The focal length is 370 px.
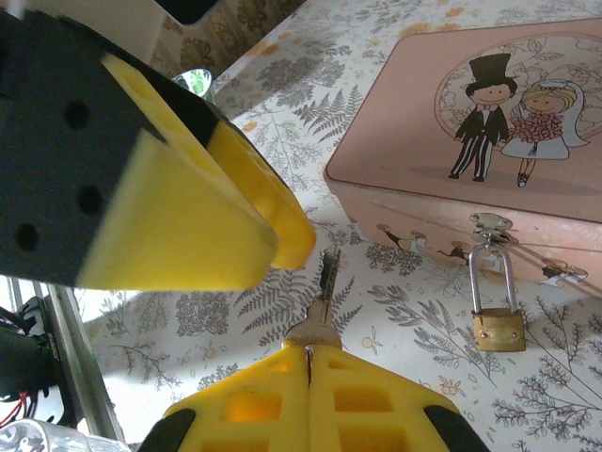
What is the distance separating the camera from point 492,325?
23.5cm

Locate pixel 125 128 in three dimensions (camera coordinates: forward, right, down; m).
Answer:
(0.070, -0.034, -0.019)

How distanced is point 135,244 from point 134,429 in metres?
0.323

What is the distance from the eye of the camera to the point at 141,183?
7.0 cm

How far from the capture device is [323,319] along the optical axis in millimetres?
101

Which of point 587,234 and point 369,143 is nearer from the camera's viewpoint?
point 587,234

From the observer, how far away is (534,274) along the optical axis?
248 millimetres

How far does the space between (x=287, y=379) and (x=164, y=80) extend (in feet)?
0.373

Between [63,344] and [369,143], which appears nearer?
[369,143]

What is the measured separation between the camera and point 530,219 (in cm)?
20.0

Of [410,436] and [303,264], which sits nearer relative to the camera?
[410,436]

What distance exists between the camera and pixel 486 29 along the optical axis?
29.8 centimetres

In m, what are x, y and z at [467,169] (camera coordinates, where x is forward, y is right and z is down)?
(0.232, 0.104, -0.036)

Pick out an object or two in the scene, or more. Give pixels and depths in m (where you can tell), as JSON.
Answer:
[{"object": "silver key", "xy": [325, 287]}, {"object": "small brass padlock", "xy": [496, 330], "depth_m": 0.234}, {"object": "pink picture box", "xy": [442, 104], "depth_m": 0.271}]

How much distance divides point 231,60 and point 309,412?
2.488 ft

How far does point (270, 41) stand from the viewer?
63.0cm

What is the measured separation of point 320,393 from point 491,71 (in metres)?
0.284

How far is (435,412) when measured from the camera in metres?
0.061
